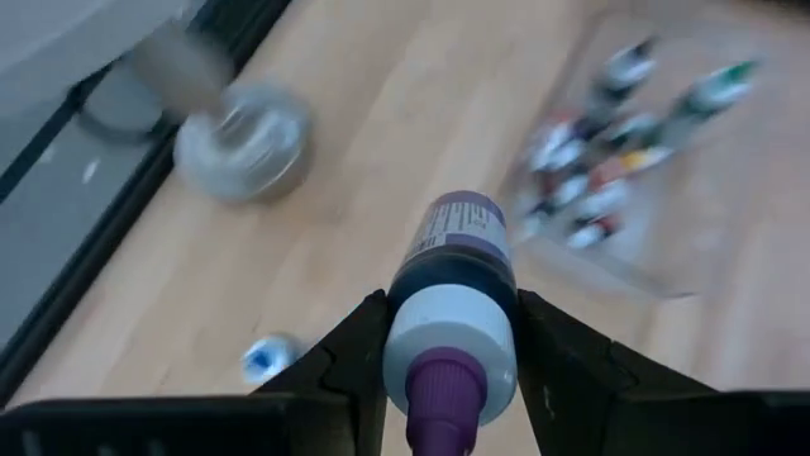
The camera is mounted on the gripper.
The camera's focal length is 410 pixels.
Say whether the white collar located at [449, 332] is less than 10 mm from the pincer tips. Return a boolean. false
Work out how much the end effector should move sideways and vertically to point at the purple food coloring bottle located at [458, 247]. right by 3 mm and up by 16 mm
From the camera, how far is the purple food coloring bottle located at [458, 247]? 104 mm
